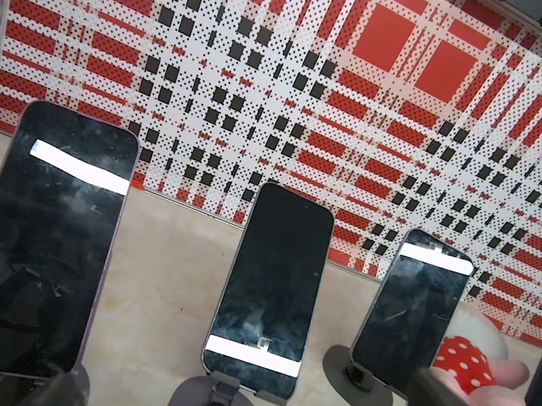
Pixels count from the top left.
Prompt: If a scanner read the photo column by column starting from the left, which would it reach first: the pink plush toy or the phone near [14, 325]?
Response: the phone

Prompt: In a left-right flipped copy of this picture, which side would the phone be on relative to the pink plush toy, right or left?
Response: right

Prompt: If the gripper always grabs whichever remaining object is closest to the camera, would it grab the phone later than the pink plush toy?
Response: no

